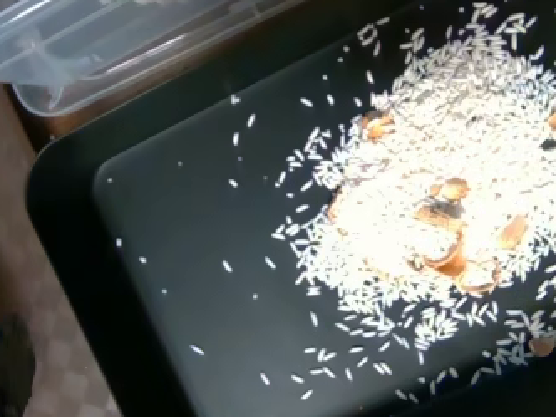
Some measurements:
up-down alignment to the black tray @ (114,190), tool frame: 5.0 cm down
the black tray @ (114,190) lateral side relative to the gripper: Left
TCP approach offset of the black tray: 16.3 cm
